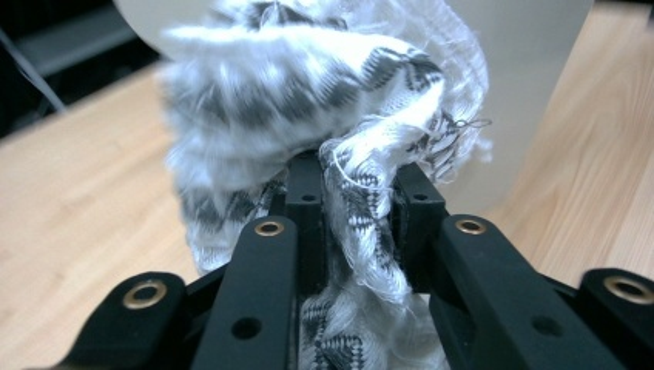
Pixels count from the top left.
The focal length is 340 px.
How far away does the cloth @ (309, 99) sit from the point where this was shot? Answer: 0.091 m
Determine the distance from the cloth @ (309, 99) to the surface at (215, 167). Answer: 0.034 m
Can you see whether the surface at (22, 88) or the surface at (37, 343) is farther from the camera? Answer: The surface at (22, 88)
how far away is the surface at (415, 142) from the camera in this shot Answer: 0.093 m
Of the surface at (33, 25) and the surface at (337, 84), which one is farther from the camera? Answer: The surface at (33, 25)
